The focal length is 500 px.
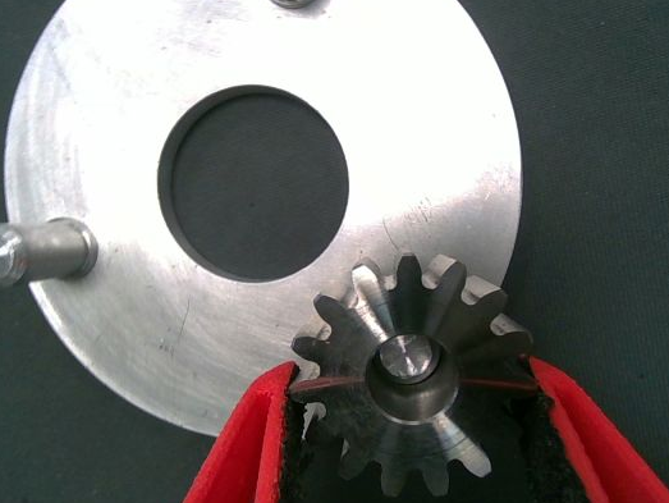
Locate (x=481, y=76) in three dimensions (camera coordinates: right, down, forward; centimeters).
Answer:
(3.5, -4.2, 11.8)

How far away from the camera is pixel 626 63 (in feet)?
0.390

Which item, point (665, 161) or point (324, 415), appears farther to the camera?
point (665, 161)

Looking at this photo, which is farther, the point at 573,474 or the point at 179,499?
the point at 179,499

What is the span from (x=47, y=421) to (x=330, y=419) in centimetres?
10.5

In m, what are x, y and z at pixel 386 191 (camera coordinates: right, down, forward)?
(0.013, -0.015, 0.122)

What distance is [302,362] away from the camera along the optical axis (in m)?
0.088

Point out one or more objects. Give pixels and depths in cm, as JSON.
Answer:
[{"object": "carrier pin", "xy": [406, 360], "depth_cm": 8.4}]

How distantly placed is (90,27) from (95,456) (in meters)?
0.117

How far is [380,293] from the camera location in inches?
3.27

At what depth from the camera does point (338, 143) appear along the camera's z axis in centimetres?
12.8

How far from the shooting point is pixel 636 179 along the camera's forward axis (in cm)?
12.0

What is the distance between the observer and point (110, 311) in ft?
0.433

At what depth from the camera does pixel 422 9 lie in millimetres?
118

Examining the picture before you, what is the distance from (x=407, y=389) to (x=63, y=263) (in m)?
0.090

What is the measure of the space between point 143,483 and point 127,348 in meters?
0.042

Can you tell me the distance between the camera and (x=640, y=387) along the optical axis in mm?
123

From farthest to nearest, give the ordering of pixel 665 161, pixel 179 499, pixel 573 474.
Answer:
pixel 179 499, pixel 665 161, pixel 573 474
